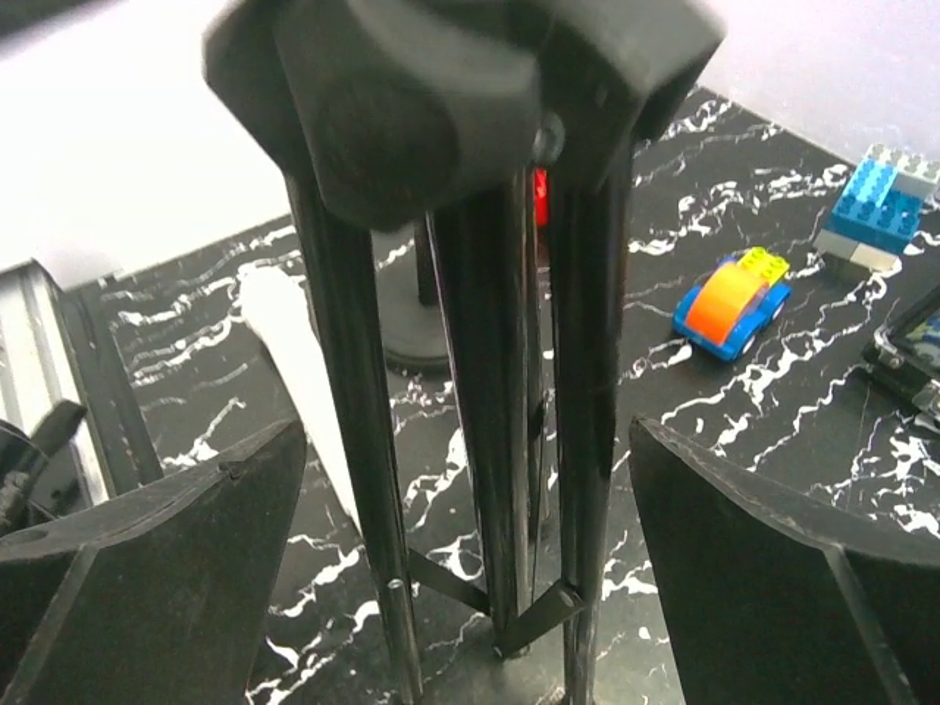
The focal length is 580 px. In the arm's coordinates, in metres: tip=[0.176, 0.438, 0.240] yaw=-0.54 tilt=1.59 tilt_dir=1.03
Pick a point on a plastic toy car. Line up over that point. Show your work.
Plastic toy car: at (723, 315)
Going straight down, the gripper lands at: (480, 659)
Gap right in the image ~ 0.178 m
Gap up in the image ~ 0.211 m
Image right, in the arm's axes = (cos(yaw), sin(yaw)) = (cos(-0.54), sin(-0.54)) = (0.858, -0.514)
Image up, in the arm's axes = (-sin(yaw), cos(yaw)) = (0.514, 0.858)
Move = gap right * image right + gap up * image up = 0.178 * (0.858, -0.514) + 0.211 * (0.514, 0.858) = (0.261, 0.090) m
New position = tip + move = (0.176, 0.438) + (0.261, 0.090) = (0.437, 0.528) m
Length of the move = sqrt(0.261**2 + 0.090**2) = 0.276 m
Lined up before the move (within 0.02 m)? 0.276 >= 0.02, so no
